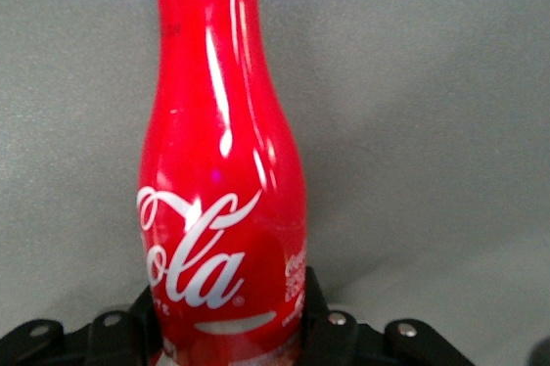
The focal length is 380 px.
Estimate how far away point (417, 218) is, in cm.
15.0
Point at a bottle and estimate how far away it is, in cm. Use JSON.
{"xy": [222, 196], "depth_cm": 9.3}
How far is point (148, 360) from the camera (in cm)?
11.3
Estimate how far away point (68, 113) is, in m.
0.13
